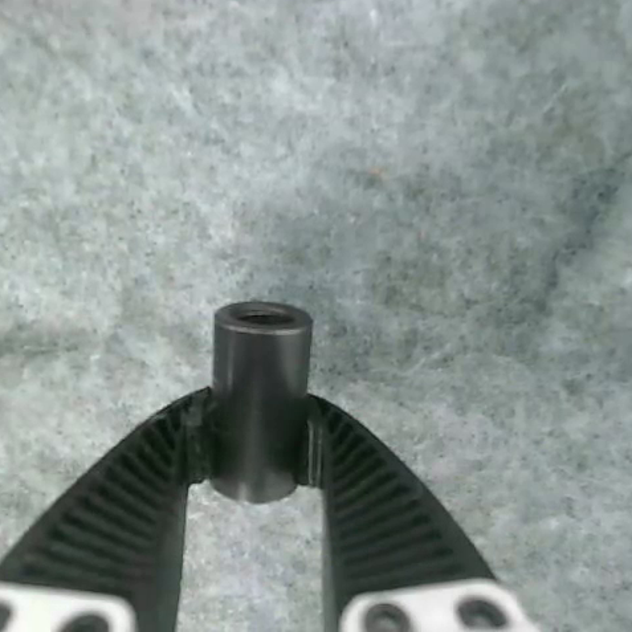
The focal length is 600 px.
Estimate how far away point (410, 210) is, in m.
0.13
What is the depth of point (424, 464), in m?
0.14
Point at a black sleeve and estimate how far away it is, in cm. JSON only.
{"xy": [260, 361], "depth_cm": 11.0}
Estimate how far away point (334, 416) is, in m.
0.12
